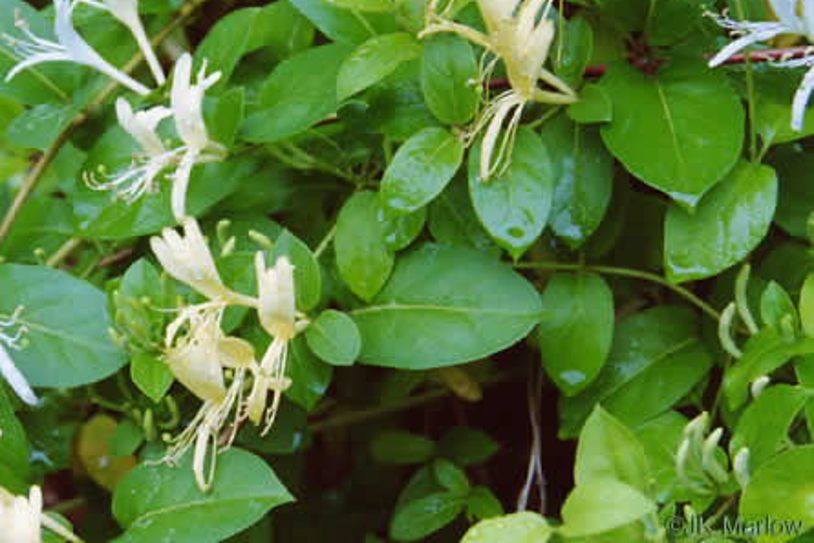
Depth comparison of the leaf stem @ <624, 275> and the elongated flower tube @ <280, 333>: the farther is the leaf stem.
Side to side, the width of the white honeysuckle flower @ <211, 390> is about 0.016 metres.
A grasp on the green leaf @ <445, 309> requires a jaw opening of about 0.029 metres.
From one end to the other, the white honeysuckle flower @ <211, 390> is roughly 0.040 metres.
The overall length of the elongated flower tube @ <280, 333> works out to 0.040 metres.
